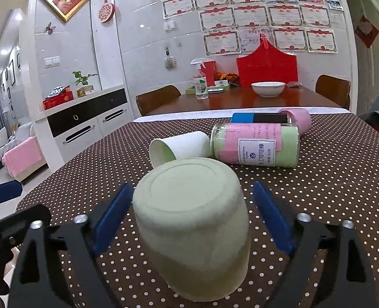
Say the depth of the inverted green cup seen at (194, 224). -> 7.5 centimetres
How far is point (235, 75) from me, looking through this camera? -> 111.7 centimetres
Point (98, 116) is less than 60 centimetres from camera, true? -> no
In this picture, how far from the camera is point (199, 15)? -> 102.4 centimetres
what depth is point (150, 30) at -> 118.7 centimetres
Quick sanity check: point (122, 19) more than 56 centimetres out from the camera? -> yes
Depth reading at point (109, 45)? -> 133.7 centimetres
Distance from camera to point (132, 21): does it exceed 60 centimetres? -> yes
